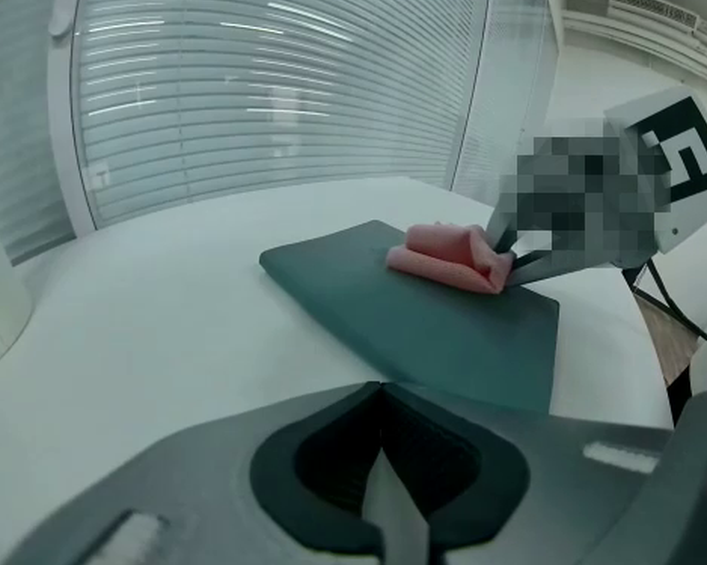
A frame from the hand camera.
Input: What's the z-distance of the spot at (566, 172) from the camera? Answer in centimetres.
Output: 11 centimetres
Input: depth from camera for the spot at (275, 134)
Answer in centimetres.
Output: 37 centimetres
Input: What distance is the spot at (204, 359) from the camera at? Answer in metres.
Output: 0.12 metres
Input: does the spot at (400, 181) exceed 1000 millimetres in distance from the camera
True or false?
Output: false
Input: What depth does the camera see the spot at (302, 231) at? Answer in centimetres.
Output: 27 centimetres
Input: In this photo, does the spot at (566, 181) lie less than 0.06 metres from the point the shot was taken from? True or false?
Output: false
